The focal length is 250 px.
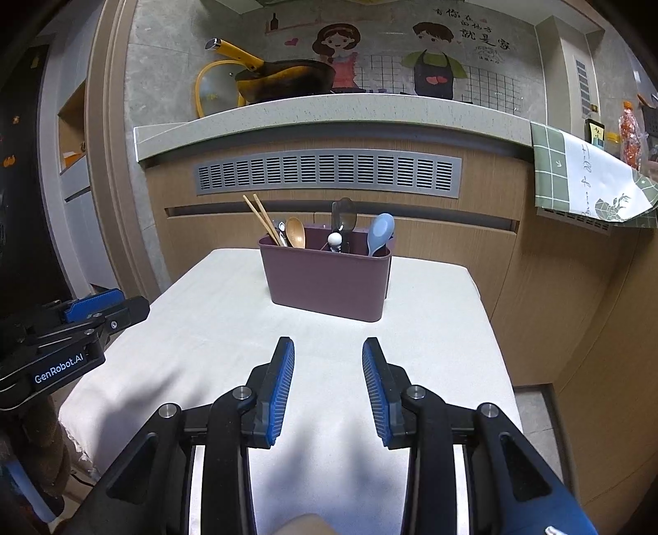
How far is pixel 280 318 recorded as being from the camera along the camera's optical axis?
364 mm

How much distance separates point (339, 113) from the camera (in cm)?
37.1

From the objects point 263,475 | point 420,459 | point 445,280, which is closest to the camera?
point 420,459

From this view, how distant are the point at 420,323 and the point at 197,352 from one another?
0.31m

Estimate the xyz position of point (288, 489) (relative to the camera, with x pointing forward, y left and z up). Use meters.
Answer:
(0.159, 0.034, -0.179)

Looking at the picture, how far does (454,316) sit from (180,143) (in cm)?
65.4

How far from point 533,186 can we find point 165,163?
85.3 cm

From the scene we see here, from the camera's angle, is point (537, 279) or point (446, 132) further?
point (537, 279)

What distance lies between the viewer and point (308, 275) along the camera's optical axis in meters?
0.34

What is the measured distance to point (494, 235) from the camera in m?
0.43

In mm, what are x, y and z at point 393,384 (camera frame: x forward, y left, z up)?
(83, -23, -37)

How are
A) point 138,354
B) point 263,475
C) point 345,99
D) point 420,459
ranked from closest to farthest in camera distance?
point 420,459 → point 263,475 → point 138,354 → point 345,99

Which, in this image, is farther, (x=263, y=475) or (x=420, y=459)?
(x=263, y=475)

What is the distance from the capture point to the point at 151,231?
0.60 m

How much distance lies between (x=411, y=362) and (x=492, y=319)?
383 mm

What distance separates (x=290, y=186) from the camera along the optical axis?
1.581 feet

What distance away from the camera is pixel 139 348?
0.30 metres

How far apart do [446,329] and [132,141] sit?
32.66 inches

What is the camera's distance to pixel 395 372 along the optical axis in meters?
0.09

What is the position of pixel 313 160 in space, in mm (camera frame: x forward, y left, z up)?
(447, 28, 227)

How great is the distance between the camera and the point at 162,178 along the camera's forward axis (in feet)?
1.75

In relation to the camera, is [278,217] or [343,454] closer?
[343,454]

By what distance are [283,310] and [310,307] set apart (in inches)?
1.67
